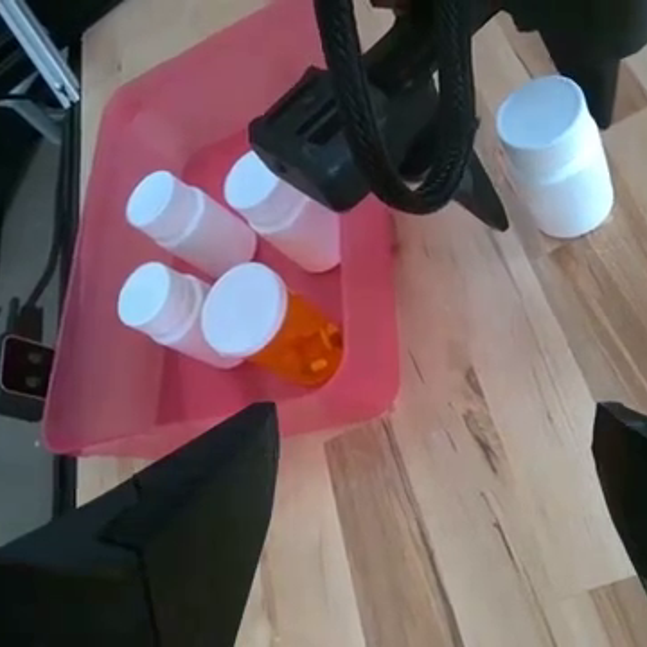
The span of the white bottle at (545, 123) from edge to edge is 37 mm.
